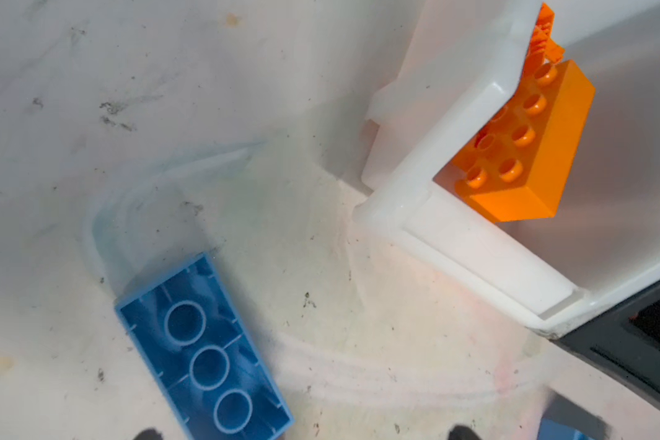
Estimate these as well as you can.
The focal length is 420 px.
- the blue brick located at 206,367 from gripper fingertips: 2.1 inches
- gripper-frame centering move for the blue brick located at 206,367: 1.3 inches to the left, then 0.8 inches down
